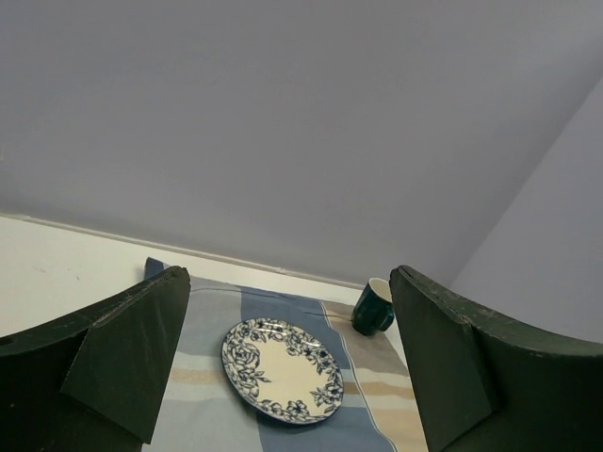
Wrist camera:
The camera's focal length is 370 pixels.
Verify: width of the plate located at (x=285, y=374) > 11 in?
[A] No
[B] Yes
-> A
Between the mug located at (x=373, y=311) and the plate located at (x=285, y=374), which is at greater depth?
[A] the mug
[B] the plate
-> A
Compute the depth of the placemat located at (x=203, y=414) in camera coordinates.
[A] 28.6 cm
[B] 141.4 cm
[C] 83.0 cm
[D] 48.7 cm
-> D
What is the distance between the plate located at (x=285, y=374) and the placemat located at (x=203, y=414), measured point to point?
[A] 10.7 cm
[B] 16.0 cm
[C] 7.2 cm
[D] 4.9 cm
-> B
